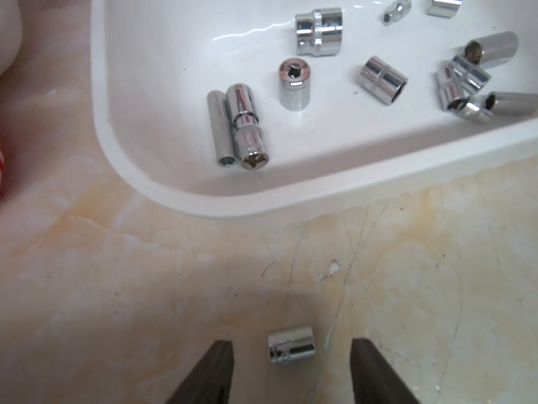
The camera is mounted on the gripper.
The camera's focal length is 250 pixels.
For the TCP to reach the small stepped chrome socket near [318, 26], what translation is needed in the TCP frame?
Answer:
right by 1.9 cm; up by 11.7 cm; forward by 12.6 cm
